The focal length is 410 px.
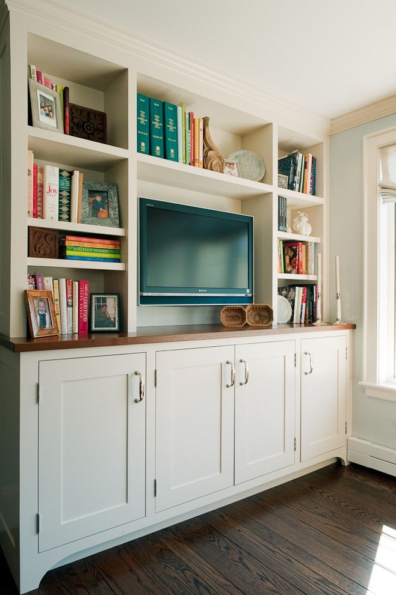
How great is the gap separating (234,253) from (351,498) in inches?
64.3

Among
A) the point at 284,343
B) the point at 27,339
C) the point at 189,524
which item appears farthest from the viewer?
the point at 284,343

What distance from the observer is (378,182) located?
2.80 meters

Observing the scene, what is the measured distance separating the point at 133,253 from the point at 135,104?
2.55 ft

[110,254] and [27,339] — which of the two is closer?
[27,339]

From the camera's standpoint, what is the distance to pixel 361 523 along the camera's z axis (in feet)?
6.86

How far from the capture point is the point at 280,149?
326cm

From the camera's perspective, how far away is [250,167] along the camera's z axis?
277cm

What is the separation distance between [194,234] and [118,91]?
88 cm

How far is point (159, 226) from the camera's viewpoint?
7.68ft

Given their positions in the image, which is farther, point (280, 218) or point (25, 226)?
point (280, 218)

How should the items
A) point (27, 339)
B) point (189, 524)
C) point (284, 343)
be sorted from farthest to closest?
point (284, 343), point (189, 524), point (27, 339)

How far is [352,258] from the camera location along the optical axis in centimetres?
296

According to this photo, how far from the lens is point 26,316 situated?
1.78m

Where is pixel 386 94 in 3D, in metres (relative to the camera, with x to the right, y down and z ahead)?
(1.23, -1.33, 2.66)

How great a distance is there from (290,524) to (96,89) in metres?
2.59

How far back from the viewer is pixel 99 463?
1.74 m

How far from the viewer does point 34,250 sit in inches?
74.2

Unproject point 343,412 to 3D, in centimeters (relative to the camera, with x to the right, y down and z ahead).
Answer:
(103, 82, 289)

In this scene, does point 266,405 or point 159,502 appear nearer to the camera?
point 159,502

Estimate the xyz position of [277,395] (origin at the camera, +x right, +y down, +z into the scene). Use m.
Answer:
(0.48, 0.59, 2.44)

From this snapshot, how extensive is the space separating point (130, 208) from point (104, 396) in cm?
96

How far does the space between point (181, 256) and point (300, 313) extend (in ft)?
3.57
